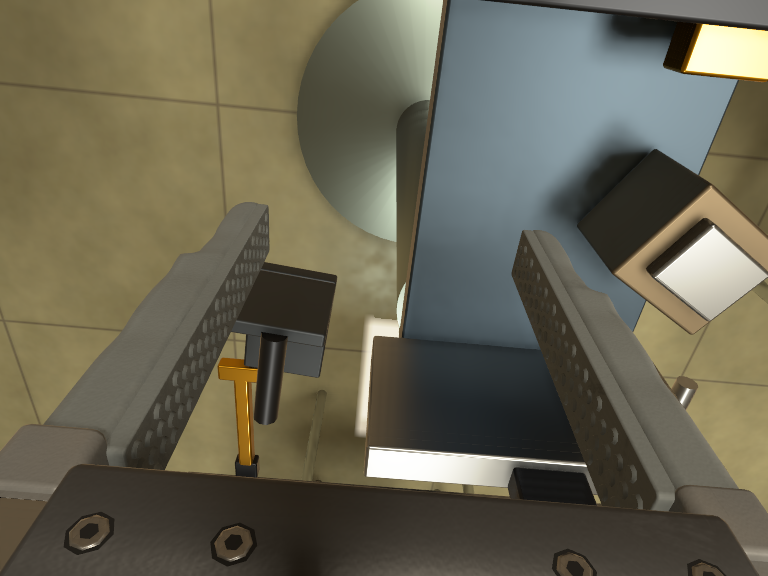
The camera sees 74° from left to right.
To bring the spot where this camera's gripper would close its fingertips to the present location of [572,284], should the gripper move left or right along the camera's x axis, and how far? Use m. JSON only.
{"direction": "right", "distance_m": 0.046}

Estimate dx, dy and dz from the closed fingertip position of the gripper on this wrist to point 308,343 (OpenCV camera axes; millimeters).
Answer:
(-48, 49, 138)

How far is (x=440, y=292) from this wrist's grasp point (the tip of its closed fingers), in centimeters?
17.8

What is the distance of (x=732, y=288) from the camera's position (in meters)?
0.25

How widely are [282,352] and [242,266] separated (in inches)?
6.96

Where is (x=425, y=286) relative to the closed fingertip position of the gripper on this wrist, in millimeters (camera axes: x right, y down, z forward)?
(24, 15, 171)

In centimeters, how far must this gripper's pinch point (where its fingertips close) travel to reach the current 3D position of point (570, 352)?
7.2

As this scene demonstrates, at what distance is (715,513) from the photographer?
2.92 inches

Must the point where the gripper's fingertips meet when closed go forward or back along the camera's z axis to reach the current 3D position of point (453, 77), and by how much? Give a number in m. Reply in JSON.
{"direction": "forward", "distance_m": 0.105}

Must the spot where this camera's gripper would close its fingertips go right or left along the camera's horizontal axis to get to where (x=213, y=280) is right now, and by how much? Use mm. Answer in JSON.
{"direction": "left", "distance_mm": 43}

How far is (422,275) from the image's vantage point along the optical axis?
0.33 metres

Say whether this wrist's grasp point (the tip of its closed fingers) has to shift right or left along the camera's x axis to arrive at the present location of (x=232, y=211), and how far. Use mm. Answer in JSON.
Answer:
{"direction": "left", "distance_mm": 49}

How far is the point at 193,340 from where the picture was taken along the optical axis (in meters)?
0.10

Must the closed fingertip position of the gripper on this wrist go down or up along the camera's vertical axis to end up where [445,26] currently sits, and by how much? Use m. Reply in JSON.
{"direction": "up", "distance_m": 0.118}

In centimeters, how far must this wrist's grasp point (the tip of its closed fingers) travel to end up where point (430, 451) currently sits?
15.0

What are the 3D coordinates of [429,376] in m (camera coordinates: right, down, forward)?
(0.029, 0.056, 0.326)

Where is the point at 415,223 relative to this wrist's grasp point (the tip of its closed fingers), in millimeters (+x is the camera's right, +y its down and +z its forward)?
(17, -26, 161)

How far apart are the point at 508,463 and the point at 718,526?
22.5 cm

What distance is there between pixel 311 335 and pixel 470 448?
111mm

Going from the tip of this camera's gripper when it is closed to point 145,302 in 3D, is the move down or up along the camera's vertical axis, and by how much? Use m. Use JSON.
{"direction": "down", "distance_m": 0.019}
